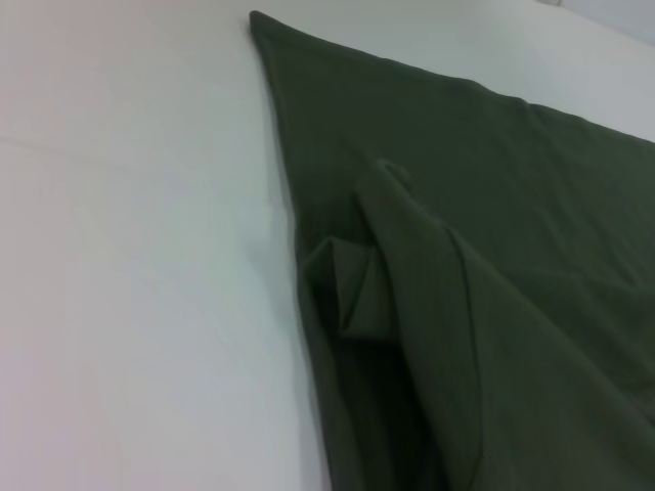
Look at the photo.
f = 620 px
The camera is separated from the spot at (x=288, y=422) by 8.7 in.
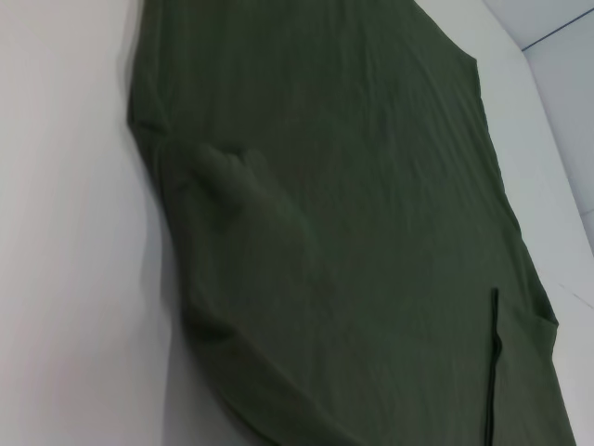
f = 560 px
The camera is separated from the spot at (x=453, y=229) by 21.2 in.
